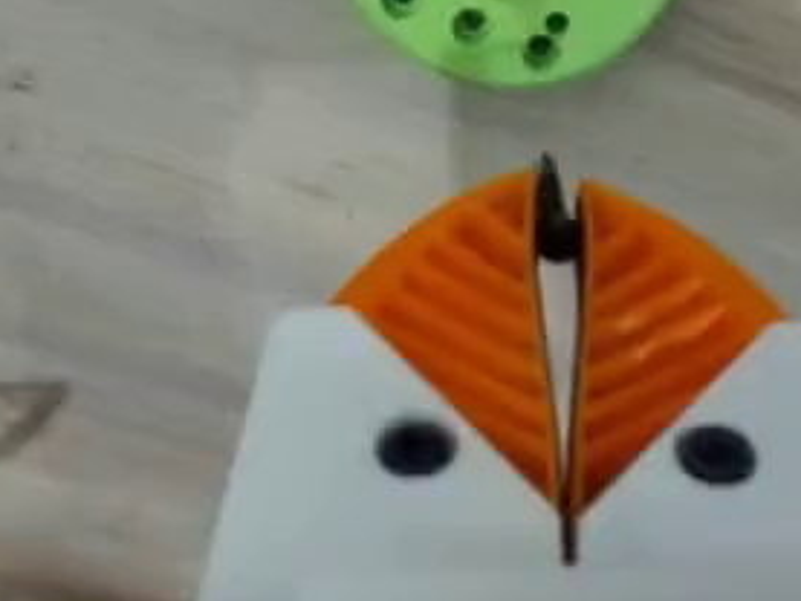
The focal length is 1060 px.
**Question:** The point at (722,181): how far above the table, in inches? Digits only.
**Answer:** 0.0

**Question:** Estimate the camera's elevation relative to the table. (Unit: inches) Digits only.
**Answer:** 10.9

